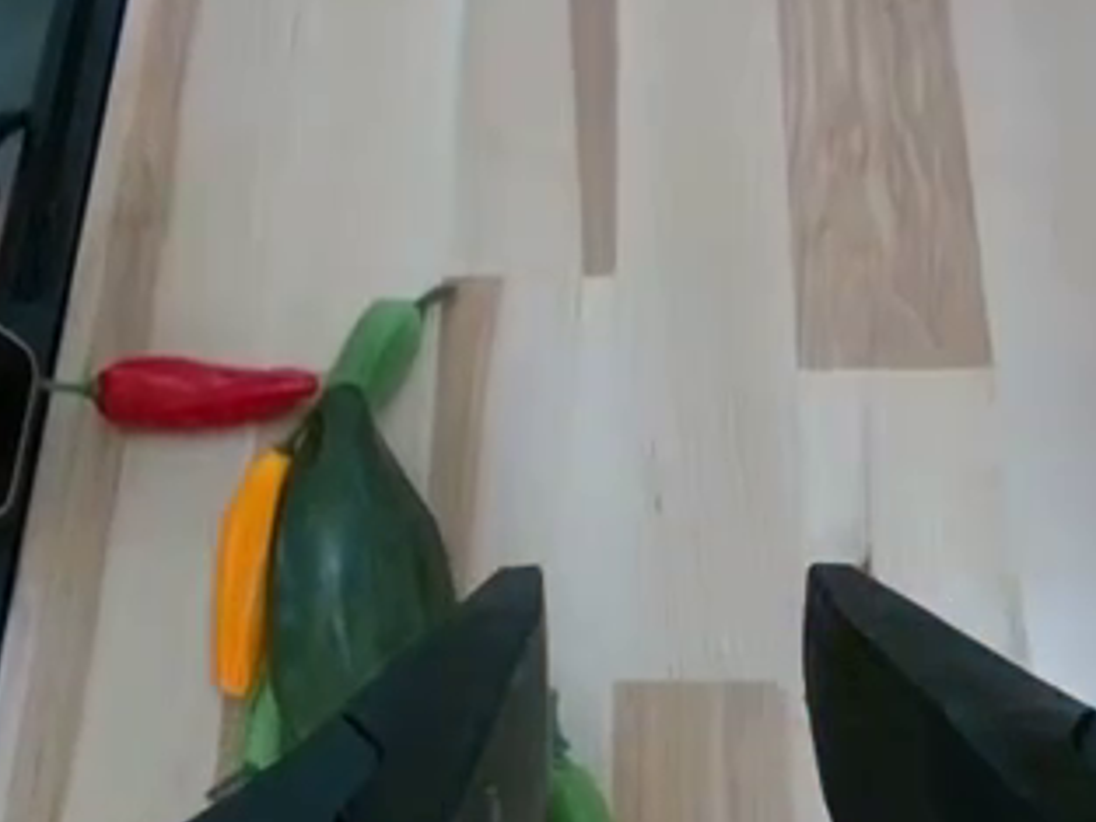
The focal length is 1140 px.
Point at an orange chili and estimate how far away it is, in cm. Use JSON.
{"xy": [246, 578], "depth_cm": 24.6}
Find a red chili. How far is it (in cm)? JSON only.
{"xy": [208, 397], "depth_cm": 27.0}
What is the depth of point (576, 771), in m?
0.238
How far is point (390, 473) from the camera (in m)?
0.251
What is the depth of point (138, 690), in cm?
25.5
